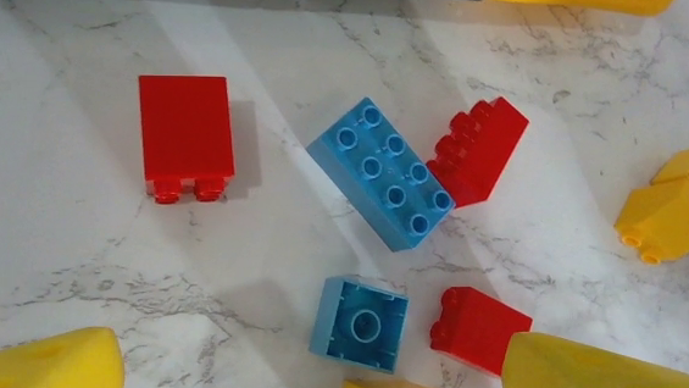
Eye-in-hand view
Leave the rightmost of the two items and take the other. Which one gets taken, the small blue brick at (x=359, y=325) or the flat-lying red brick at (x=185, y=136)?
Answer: the flat-lying red brick
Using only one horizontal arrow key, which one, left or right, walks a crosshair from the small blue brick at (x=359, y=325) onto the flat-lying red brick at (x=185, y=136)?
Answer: left
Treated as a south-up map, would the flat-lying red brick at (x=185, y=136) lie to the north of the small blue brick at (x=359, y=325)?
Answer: no
